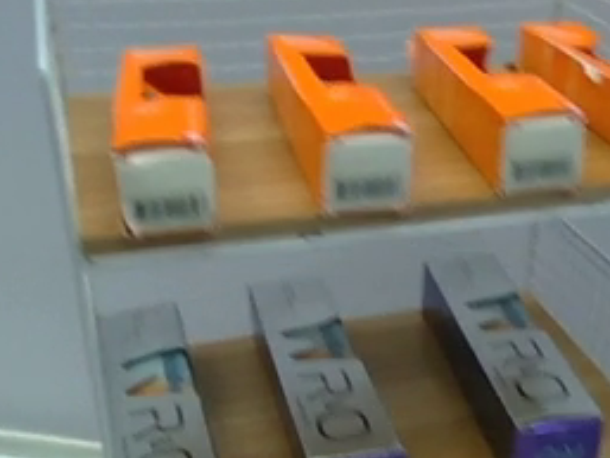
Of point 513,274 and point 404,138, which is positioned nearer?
point 404,138

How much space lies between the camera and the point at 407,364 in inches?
22.36

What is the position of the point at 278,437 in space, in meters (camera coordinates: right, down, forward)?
(-0.015, 0.117, 0.512)

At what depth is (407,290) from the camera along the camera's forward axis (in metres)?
0.762

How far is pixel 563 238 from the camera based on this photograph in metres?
0.688

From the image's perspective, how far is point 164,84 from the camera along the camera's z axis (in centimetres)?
45.4

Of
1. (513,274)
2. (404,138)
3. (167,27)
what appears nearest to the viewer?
(404,138)

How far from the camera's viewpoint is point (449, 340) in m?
0.557

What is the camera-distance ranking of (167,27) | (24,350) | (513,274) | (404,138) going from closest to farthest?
(404,138)
(167,27)
(513,274)
(24,350)

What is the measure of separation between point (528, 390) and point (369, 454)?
3.76 inches

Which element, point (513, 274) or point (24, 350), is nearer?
point (513, 274)

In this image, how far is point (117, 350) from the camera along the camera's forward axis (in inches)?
20.60

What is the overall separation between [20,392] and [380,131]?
25.69 inches

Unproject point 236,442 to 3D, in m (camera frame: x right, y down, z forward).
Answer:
(-0.038, 0.118, 0.509)

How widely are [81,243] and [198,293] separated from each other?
0.453 m

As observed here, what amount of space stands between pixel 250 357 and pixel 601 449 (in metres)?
0.223

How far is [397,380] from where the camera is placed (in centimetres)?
55.3

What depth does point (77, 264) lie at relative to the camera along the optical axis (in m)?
0.362

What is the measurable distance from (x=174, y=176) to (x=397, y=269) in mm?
432

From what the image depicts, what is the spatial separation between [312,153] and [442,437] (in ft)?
0.655

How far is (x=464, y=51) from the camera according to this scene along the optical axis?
488mm

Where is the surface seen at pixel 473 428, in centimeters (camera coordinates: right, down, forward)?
(9.5, 11.2, 51.0)
